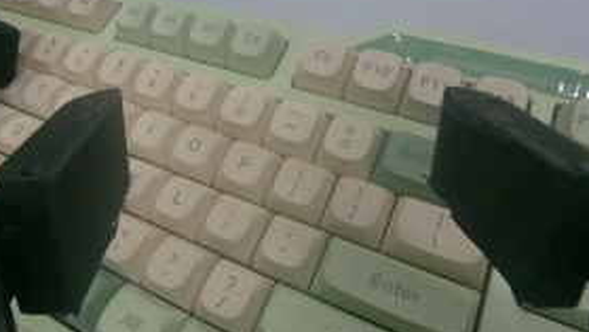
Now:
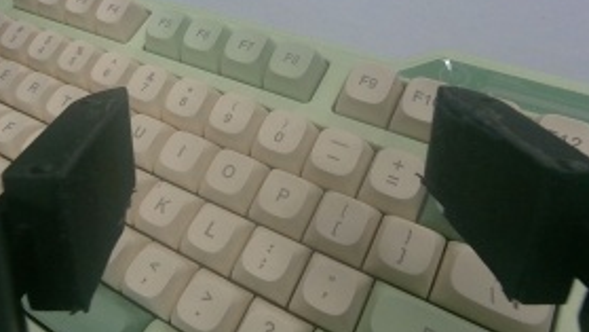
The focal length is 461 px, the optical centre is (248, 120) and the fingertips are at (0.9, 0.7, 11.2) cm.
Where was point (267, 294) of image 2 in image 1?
[229, 254]
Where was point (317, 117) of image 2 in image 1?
[277, 92]
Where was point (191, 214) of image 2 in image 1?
[159, 186]
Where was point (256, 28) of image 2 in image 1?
[219, 13]
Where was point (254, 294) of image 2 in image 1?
[219, 255]
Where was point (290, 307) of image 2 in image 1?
[252, 265]
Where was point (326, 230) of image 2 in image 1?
[285, 193]
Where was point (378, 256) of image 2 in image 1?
[332, 213]
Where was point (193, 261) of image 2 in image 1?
[161, 228]
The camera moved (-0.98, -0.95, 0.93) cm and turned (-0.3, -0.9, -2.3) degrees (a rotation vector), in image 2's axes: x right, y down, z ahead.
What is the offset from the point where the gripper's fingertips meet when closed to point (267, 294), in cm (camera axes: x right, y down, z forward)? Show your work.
Same point in image 1: (229, 254)
Lens distortion: small
Corrected for the turn = (229, 254) rotated by (0.3, 0.9, 2.3) degrees = (231, 251)
Disparity in y = 251 - 294 = -43 px
Pixels from centre = 251 - 120 = 131 px
Depth = (focal length * move down - pixels from centre * move ahead) / disparity = (461 * (-0.95) - 131 * 0.93) / (-43) = (-437.95 - 121.83) / (-43) = -559.78 / (-43) = 13.0 cm
Right of the camera = (x - centre x) * depth / focal length = (267 - 248) * 13.0 / 461 = 0.5 cm
Down from the camera = (y - centre y) * depth / focal length = (294 - 120) * 13.0 / 461 = 4.9 cm
From the fingertips = (right, down, depth) - fingertips = (0.5, 4.9, 13.0) - (0.9, 0.7, 11.2) = (-0.4, 4.2, 1.8) cm
Would the fingertips close on that exact spot? no
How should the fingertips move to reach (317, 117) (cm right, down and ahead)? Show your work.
Same point in image 1: (277, 92)
Lens distortion: small
Corrected for the turn = (277, 92) rotated by (0.3, 0.9, 2.3) degrees = (285, 91)
Disparity in x = 285 - 317 = -32 px
Pixels from centre = 285 - 248 = 37 px
Depth = (focal length * move right - pixels from centre * move ahead) / disparity = (461 * (-0.98) - 37 * 0.93) / (-32) = (-451.78 - 34.41) / (-32) = -486.19 / (-32) = 15.2 cm
Right of the camera = (x - centre x) * depth / focal length = (317 - 248) * 15.2 / 461 = 2.3 cm
Down from the camera = (y - centre y) * depth / focal length = (117 - 120) * 15.2 / 461 = -0.1 cm
From the fingertips = (right, down, depth) - fingertips = (2.3, -0.1, 15.2) - (0.9, 0.7, 11.2) = (1.4, -0.8, 4.0) cm
Would the fingertips close on that exact spot? no
